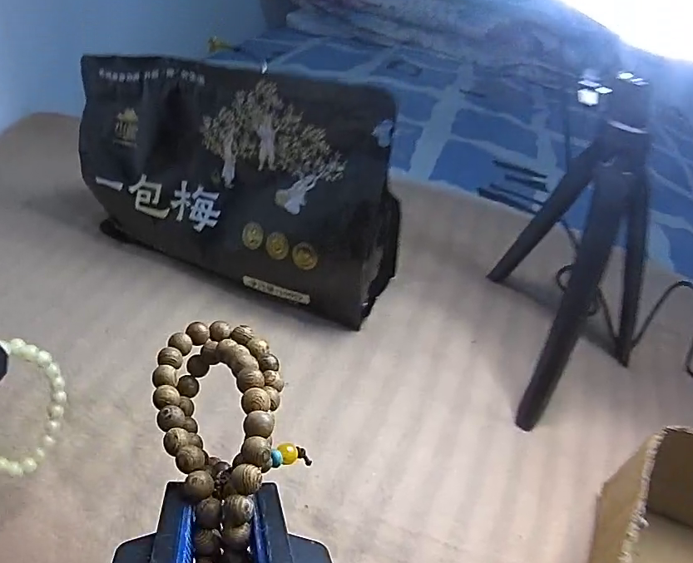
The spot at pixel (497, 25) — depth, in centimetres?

Around 88.1 cm.

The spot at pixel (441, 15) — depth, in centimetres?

Around 90.2 cm.

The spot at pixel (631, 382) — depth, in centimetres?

Around 32.4 cm.

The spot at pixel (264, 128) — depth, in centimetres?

Around 28.4 cm.

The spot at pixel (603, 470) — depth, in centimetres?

Around 26.4 cm.

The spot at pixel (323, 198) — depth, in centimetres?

Around 28.7 cm.

